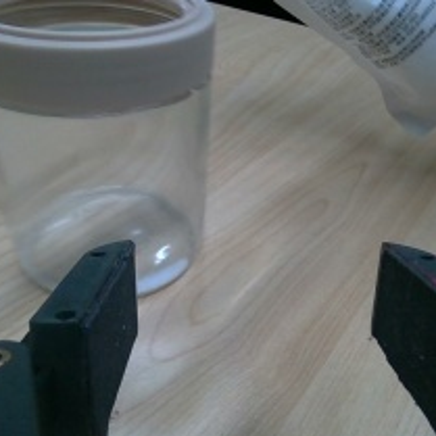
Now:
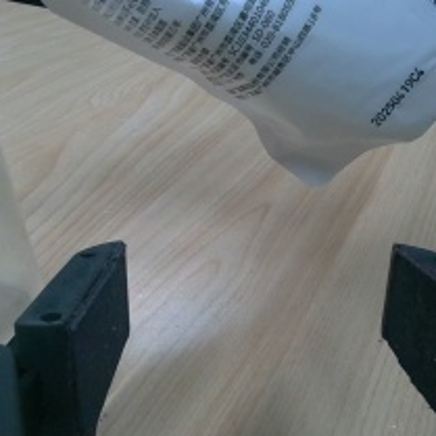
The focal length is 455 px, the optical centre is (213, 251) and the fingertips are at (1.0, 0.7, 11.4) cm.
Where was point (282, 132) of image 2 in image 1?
[402, 94]
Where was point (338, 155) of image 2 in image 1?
out of view
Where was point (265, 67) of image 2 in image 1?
[405, 47]
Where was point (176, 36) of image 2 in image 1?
[355, 23]
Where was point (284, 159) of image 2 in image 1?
[398, 114]
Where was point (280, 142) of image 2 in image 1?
[398, 102]
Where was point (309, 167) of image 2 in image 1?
[415, 122]
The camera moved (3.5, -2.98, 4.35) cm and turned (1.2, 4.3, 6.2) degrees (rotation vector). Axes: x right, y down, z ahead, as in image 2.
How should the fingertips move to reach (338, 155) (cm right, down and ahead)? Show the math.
Same point in image 1: out of view, so can't triangulate
Estimated depth ≈ 15.2 cm
Right of the camera = (x - centre x) × depth / focal length = (338 - 213) × 15.2 / 455 = 4.2 cm
Down from the camera = (y - centre y) × depth / focal length = (155 - 251) × 15.2 / 455 = -3.2 cm
From the fingertips = (right, down, depth) - fingertips = (4.2, -3.2, 15.2) - (1.0, 0.7, 11.4) = (3.2, -3.9, 3.8) cm
Is that point where the fingertips would close? no
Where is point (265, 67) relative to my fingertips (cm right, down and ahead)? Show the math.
Same point in image 1: (405, 47)
Lens distortion: small
Without the rotation = (405, 47) rotated by (-1.2, -4.3, -6.2) degrees = (343, 46)
Disparity in x = 343 - 265 = 78 px
Pixels from centre = 343 - 213 = 130 px
Depth = (focal length × move right - pixels from centre × move ahead) / disparity = (455 × 3.5 - 130 × 4.35) / 78 = (1592.5 - 565.5) / 78 = 1027 / 78 = 13.2 cm
Right of the camera = (x - centre x) × depth / focal length = (265 - 213) × 13.2 / 455 = 1.5 cm
Down from the camera = (y - centre y) × depth / focal length = (67 - 251) × 13.2 / 455 = -5.3 cm
From the fingertips = (right, down, depth) - fingertips = (1.5, -5.3, 13.2) - (1.0, 0.7, 11.4) = (0.5, -6.0, 1.8) cm
Is that point where the fingertips would close? no
